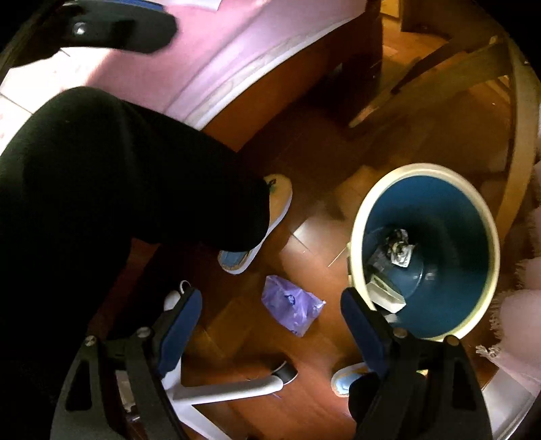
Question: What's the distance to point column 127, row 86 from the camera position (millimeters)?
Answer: 154 millimetres.

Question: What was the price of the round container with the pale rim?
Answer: The photo cannot show its price.

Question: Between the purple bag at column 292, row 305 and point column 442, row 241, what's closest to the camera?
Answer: Point column 442, row 241.

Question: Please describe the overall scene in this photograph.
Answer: The view looks down at an indoor floor where a crumpled purple item lies near a round bin with a blue interior and a pale rim. A person in dark trousers and slippers is partly visible, and dark gripper parts appear along the edges of the image. Wooden furniture and pink fabric can be seen around the area.

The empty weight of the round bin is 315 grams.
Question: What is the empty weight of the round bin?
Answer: The empty weight of the round bin is 315 grams.

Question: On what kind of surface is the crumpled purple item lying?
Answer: It is lying on a brown, wood-look floor.

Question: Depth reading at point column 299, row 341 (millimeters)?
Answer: 426 millimetres.

